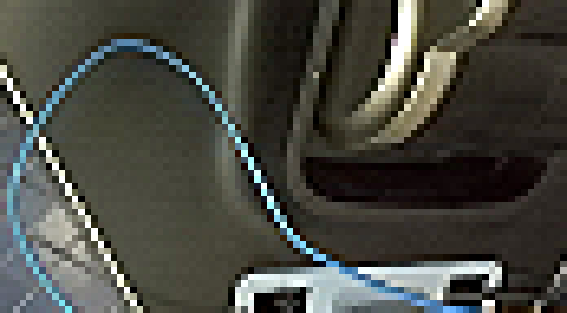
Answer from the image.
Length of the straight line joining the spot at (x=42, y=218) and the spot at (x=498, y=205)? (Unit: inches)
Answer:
~18.9 in
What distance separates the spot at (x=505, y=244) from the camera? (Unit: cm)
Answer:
~47.3 cm
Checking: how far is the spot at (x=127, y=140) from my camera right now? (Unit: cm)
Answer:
~31.3 cm
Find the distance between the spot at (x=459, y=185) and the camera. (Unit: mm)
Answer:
~430 mm
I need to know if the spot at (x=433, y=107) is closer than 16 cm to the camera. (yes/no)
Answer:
no
